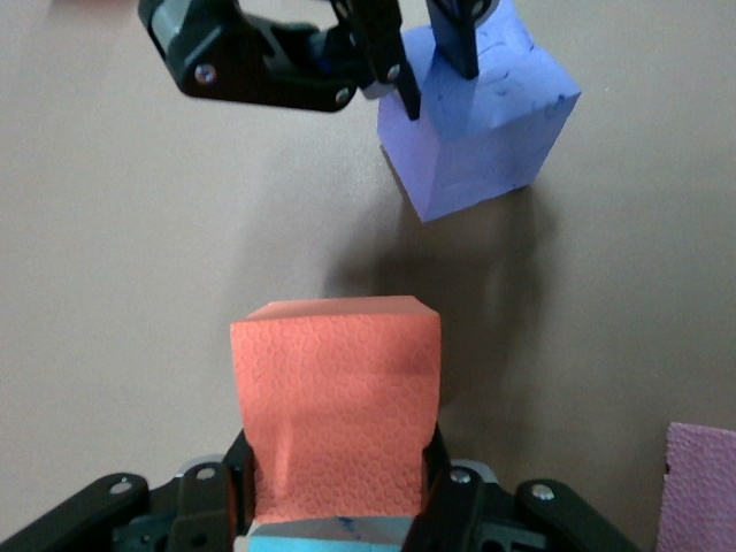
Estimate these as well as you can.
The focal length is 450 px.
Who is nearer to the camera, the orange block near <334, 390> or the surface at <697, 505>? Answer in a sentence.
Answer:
The orange block near <334, 390> is closer.
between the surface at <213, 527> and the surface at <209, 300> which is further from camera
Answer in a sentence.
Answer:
I'd go with the surface at <209, 300>.
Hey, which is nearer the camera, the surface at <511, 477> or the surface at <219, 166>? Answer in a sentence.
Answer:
The surface at <511, 477> is the nearer one.
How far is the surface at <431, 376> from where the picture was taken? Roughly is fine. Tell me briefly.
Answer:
Maybe 5 inches.
